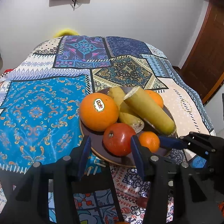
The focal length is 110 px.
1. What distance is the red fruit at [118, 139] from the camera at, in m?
about 0.133 m
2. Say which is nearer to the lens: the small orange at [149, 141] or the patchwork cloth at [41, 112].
the small orange
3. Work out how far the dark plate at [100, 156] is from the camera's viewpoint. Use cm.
about 14.1 cm
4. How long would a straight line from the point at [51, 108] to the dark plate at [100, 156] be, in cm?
about 13.6 cm
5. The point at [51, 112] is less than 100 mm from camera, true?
no
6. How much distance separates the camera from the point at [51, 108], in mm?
about 191 mm
